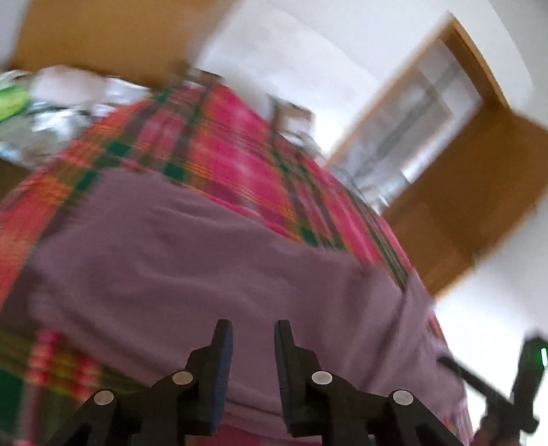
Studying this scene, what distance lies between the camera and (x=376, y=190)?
214.1cm

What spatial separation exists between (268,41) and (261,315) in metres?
1.46

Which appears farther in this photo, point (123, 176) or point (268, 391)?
point (123, 176)

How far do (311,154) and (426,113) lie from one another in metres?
1.18

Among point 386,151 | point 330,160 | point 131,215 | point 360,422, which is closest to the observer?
point 360,422

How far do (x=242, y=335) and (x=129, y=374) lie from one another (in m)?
0.08

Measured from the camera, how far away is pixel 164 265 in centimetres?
16.5

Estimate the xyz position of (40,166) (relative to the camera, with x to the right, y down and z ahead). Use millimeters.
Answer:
(-215, -64, 170)

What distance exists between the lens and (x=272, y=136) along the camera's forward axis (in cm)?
65.7

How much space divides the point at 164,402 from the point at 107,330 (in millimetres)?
79

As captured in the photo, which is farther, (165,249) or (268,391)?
(165,249)

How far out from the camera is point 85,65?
659mm

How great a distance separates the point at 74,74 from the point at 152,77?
372 mm

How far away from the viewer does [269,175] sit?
0.46 m

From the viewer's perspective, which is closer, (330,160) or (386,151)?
(330,160)

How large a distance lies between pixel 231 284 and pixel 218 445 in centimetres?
12.1

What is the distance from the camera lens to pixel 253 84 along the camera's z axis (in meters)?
1.33

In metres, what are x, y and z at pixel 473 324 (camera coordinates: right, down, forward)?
(1.250, 0.566, 1.186)

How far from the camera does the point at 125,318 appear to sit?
12.2cm

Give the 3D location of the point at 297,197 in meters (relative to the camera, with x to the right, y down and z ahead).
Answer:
(0.042, -0.045, 0.463)

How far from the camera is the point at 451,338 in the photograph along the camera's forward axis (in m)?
1.28

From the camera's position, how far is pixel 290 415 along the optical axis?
0.204 ft

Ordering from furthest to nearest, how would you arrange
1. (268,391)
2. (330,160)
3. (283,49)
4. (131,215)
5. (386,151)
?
(386,151)
(330,160)
(283,49)
(131,215)
(268,391)
